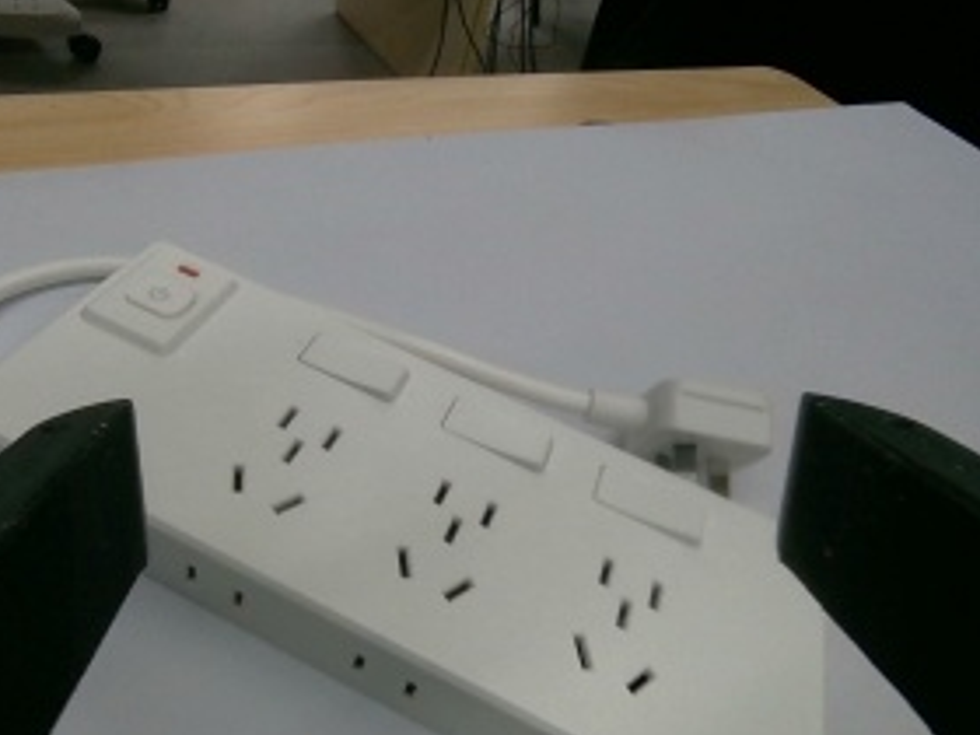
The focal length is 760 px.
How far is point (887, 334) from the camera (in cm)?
32.7
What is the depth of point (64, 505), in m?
0.078
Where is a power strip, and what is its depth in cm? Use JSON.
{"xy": [491, 572], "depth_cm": 17.9}
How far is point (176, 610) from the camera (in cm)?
18.3
